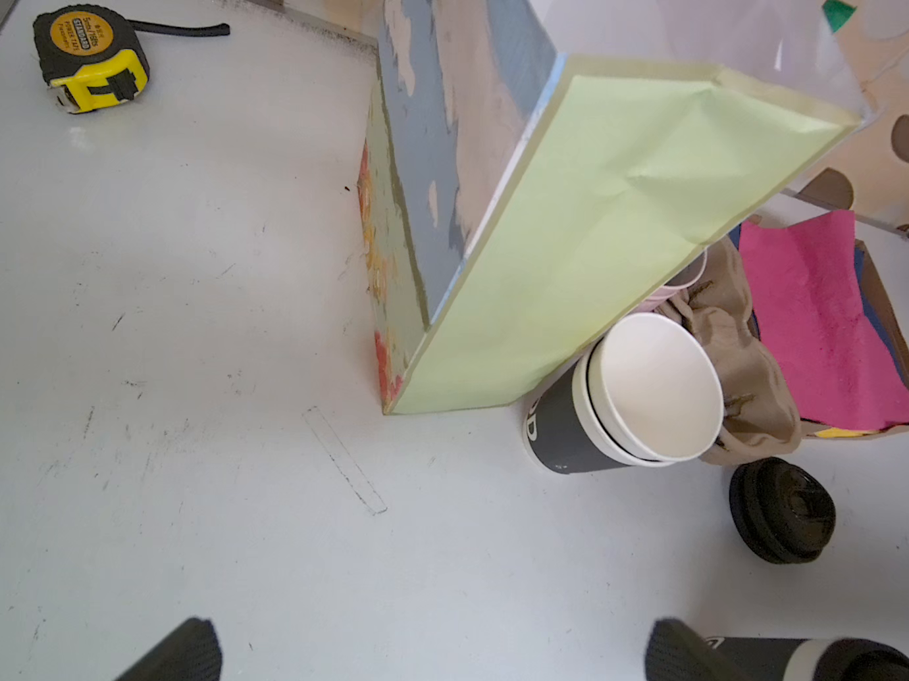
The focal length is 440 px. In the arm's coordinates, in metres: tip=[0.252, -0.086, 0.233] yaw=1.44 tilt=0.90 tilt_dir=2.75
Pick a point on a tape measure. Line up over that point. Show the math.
Tape measure: pixel (92, 58)
Where the gripper would land: (331, 606)
Gap right in the picture ≈ -0.211 m
Gap up in the picture ≈ 0.352 m
Picture right, in the arm's axes = (cos(yaw), sin(yaw)) = (cos(1.44), sin(1.44)) = (0.130, 0.991)
Picture up, in the arm's axes = (-sin(yaw), cos(yaw)) = (-0.991, 0.130)
Move = gap right * picture right + gap up * picture up = -0.211 * (0.130, 0.991) + 0.352 * (-0.991, 0.130) = (-0.376, -0.163) m
Target = tip + move = (0.252, -0.086) + (-0.376, -0.163) = (-0.124, -0.249) m
Length of the move = sqrt((-0.376)^2 + (-0.163)^2) = 0.410 m
Lined up to begin with (within 0.02 m)? 0.410 >= 0.02, so no
